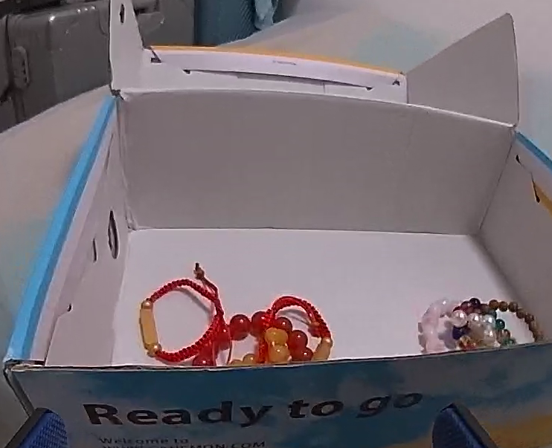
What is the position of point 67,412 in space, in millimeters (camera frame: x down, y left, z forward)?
(64, 72, 136)

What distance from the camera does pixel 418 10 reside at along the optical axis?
49.45 inches

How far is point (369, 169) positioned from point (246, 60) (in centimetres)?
26.2

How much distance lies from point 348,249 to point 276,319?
0.119m

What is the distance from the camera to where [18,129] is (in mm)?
573

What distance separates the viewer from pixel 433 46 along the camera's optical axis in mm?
1198

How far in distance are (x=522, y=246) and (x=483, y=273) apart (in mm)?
44

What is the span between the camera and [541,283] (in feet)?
1.070

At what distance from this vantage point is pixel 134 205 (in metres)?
0.354

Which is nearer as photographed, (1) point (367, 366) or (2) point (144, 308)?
(1) point (367, 366)

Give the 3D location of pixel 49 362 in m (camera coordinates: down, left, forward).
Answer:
(0.049, 0.083, 0.148)

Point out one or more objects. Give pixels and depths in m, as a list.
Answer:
- open cardboard box [326, 433]: 0.167 m

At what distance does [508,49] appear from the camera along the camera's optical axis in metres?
0.376

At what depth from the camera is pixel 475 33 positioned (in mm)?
430

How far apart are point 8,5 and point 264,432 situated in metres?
0.910

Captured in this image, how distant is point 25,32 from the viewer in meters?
0.688

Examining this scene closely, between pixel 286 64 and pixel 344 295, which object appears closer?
pixel 344 295

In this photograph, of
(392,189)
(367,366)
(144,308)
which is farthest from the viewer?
(392,189)
